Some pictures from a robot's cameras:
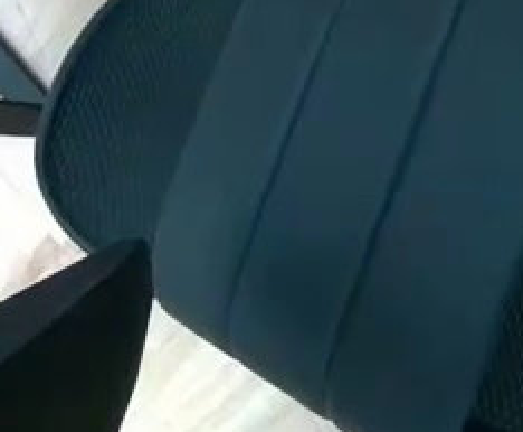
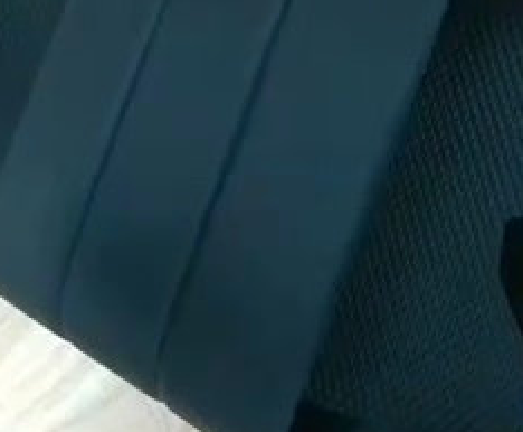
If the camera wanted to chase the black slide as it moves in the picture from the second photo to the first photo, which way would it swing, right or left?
right
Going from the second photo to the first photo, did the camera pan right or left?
left
